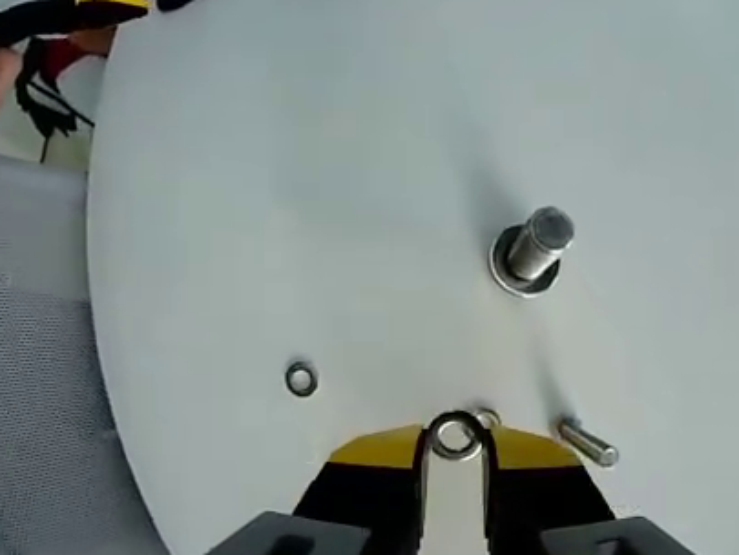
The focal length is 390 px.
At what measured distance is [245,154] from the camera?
248 mm

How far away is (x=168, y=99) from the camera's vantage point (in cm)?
28.2

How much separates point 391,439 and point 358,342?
4.28 inches

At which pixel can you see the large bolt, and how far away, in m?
[531,249], 0.140 m

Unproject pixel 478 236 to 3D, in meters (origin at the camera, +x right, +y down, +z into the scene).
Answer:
(0.059, -0.022, 0.205)

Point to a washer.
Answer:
(455, 424)

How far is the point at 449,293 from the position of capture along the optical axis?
0.20 m

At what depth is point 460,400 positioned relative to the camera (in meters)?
0.19

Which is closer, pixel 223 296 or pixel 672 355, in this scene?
pixel 672 355

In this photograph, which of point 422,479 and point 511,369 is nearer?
point 422,479

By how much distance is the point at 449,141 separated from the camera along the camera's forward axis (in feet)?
0.72

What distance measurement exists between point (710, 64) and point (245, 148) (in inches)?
15.08

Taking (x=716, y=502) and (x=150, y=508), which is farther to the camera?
(x=150, y=508)

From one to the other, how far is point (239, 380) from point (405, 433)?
144 millimetres

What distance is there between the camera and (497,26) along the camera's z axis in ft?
0.76

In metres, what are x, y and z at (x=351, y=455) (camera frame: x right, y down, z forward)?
(-0.006, 0.044, 0.090)

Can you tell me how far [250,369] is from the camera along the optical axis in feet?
0.71

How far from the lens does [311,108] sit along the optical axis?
0.24 m

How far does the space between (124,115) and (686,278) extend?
1.540 ft
